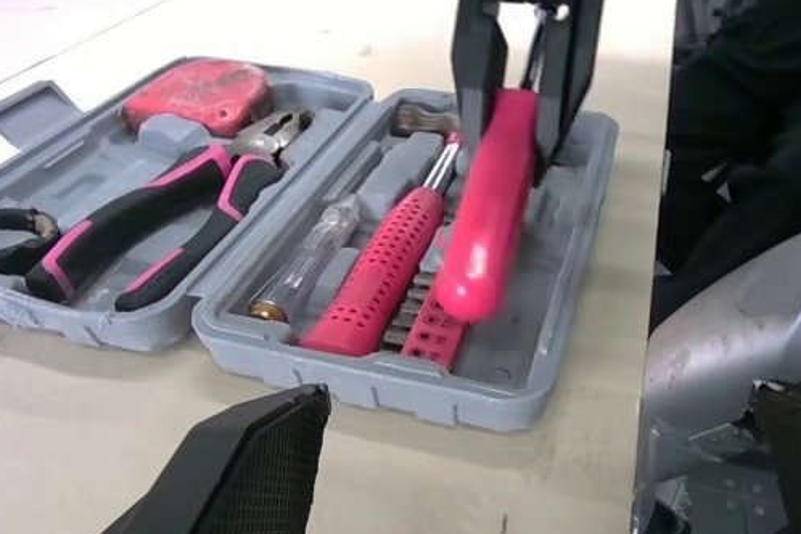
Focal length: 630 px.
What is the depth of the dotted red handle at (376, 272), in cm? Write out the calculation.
Real size ≈ 2.3 cm
Edge pixels: (357, 259), (406, 293)
Size in pixels = √((406 − 357)² + (293 − 259)²) = 60 px
Distance = focal length × real size / size in pixels = 630 × 2.3 / 60 = 24.1 cm
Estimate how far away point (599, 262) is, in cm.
25.2
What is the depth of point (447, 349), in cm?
20.2
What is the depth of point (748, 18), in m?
0.906
